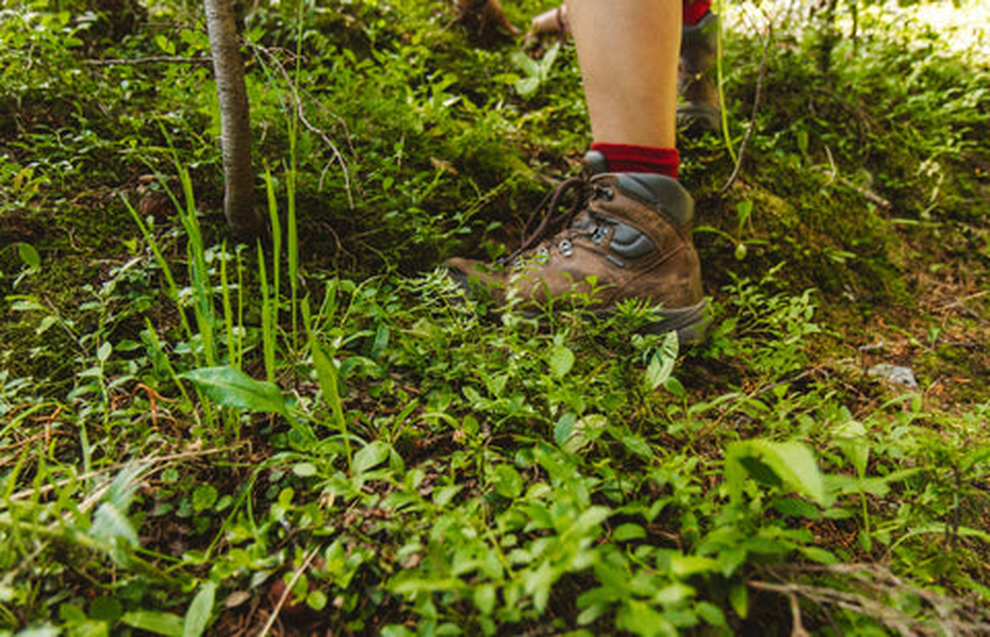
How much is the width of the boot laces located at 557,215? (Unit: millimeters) The boot laces located at 557,215: about 70 mm.
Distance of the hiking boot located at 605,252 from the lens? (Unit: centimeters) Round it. 68 cm or so.
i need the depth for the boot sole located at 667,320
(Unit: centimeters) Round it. The depth is 64 cm.
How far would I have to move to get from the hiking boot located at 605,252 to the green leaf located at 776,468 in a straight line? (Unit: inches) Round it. About 14 in, straight-line.
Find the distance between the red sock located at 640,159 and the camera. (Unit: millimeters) Close to 675 mm.
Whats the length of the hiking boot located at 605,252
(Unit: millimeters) It's about 270 mm long.
